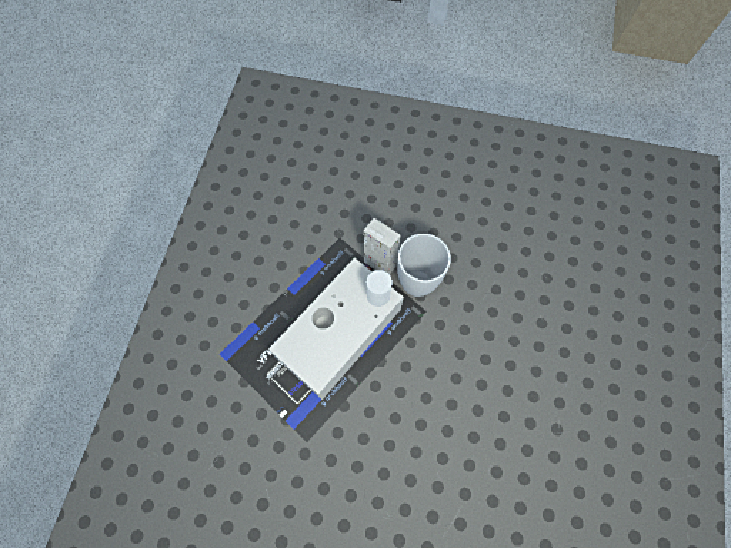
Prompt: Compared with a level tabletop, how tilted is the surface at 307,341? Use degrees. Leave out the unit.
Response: 0

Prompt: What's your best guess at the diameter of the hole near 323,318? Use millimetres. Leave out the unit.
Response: 36

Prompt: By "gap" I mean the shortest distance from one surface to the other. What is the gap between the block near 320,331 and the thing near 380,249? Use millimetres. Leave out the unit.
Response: 26

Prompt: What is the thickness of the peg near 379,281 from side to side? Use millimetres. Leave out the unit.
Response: 38

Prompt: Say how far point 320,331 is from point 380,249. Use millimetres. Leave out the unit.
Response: 162

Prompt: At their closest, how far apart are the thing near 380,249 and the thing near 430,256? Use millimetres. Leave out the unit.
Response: 8

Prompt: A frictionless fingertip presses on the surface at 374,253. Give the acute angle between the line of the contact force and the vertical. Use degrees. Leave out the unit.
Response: 90

